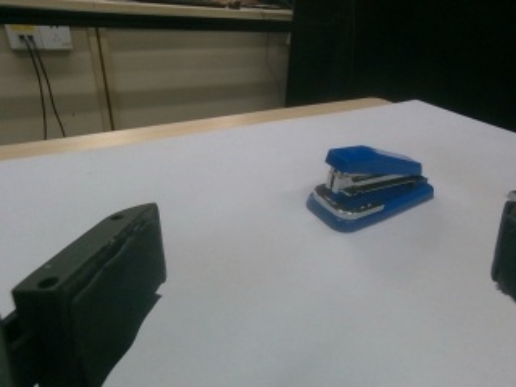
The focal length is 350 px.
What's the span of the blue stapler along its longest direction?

4.4 inches

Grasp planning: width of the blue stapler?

2.7 inches

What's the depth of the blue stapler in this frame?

12.5 inches

